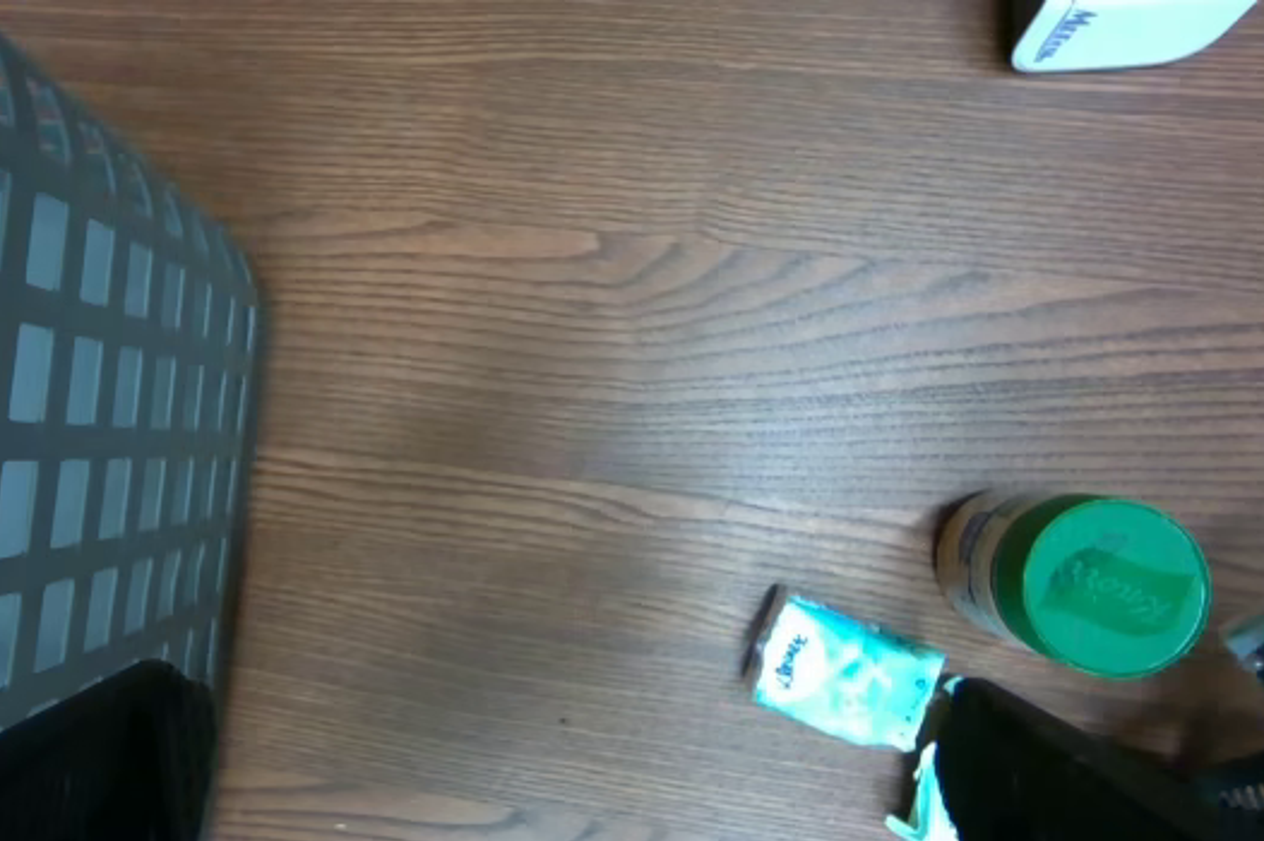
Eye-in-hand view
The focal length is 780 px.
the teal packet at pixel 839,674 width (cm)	5.0
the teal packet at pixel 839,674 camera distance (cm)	34.3
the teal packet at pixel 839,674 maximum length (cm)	7.8
